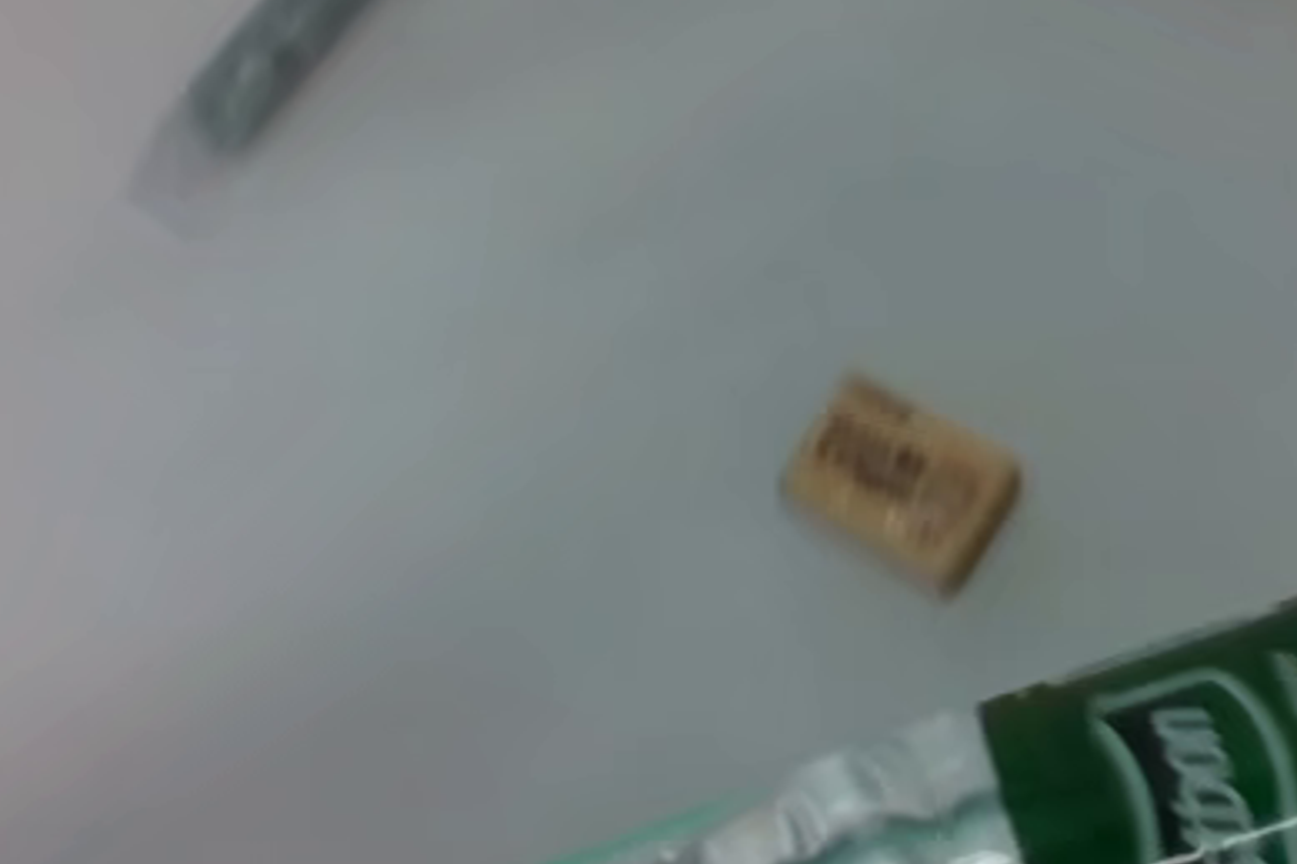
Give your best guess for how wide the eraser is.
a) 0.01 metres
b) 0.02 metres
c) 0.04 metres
b)
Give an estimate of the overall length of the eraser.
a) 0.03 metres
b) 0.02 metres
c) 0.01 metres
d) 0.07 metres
a)
